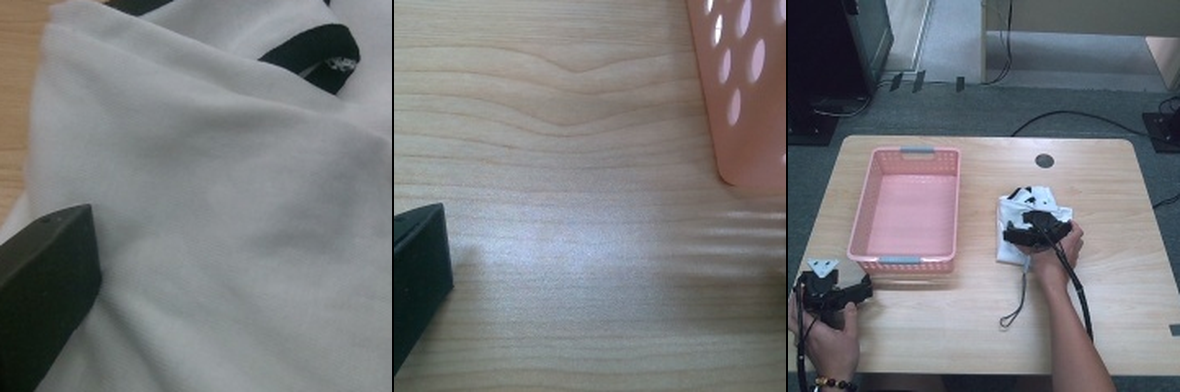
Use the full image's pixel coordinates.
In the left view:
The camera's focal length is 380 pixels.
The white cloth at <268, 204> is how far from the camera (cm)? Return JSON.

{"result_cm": 7.7}

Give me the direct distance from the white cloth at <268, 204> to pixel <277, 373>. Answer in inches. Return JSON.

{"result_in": 1.3}

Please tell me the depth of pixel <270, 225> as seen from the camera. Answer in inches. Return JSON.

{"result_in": 3.0}

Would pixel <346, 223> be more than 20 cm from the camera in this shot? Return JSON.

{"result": false}

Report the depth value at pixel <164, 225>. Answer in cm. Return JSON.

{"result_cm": 8.2}

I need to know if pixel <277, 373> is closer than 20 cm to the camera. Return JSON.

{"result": true}

